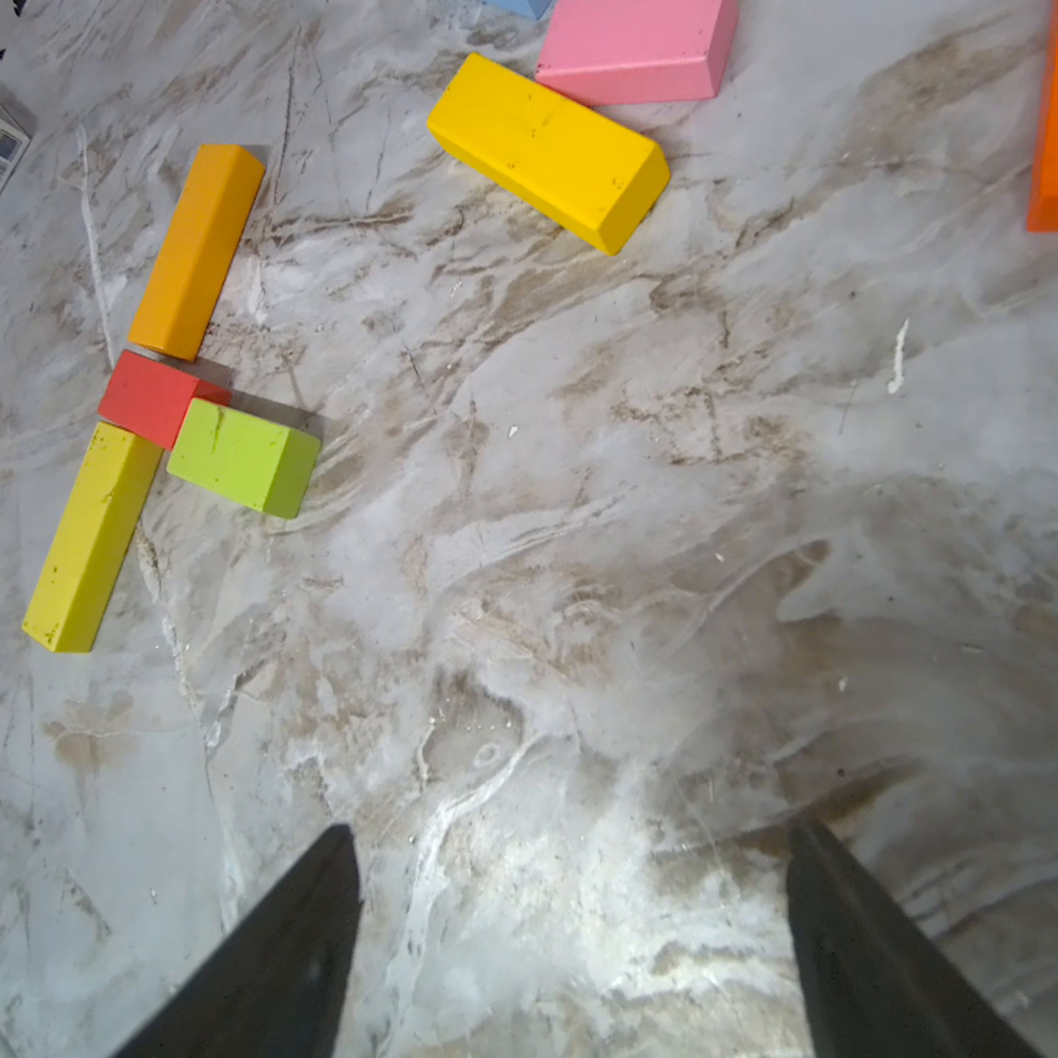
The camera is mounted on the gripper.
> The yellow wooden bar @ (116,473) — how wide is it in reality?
31 millimetres
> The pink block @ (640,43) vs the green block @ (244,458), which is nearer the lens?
the pink block
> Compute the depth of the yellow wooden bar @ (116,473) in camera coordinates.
257 millimetres
